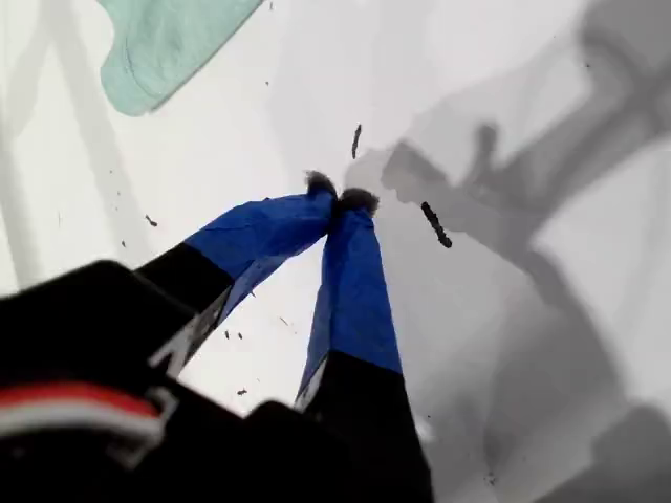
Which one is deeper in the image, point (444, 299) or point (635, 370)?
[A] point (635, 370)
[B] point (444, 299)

[B] point (444, 299)

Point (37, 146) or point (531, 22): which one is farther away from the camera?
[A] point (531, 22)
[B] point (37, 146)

[B] point (37, 146)

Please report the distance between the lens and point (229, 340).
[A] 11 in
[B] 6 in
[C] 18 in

[A] 11 in

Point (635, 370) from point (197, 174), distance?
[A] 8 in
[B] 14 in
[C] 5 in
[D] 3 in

[A] 8 in

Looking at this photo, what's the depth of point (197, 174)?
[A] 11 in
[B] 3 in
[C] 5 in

[A] 11 in

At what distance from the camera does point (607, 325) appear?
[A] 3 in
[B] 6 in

[B] 6 in

